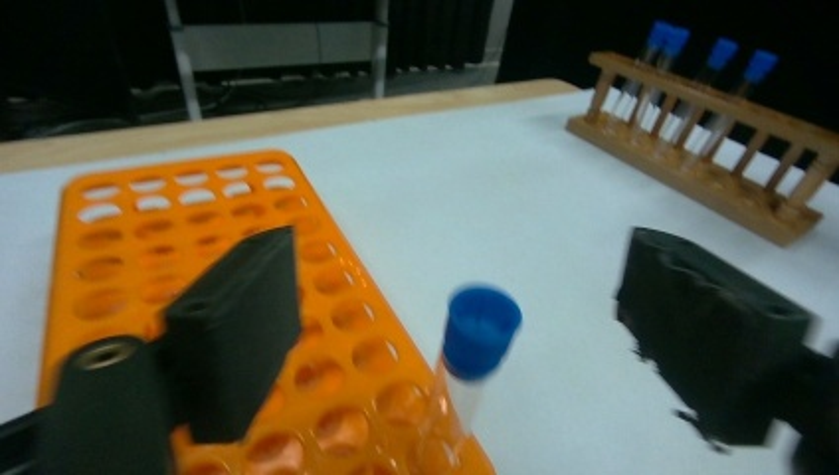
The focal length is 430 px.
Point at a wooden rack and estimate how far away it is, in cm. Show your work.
Pixel: (772, 212)
Edge pixels: (590, 107), (814, 191)
Apparent size = √((814 − 590)² + (191 − 107)²) = 239 px
Physical size ≈ 21.4 cm
Depth = focal length × physical size / apparent size = 430 × 21.4 / 239 = 38.5 cm
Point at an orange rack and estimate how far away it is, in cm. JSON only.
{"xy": [153, 220], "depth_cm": 21.6}
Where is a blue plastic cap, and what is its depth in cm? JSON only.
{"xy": [723, 50], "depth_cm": 36.4}
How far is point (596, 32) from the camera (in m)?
1.22
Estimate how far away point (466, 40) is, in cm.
253.6
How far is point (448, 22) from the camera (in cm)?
240.2
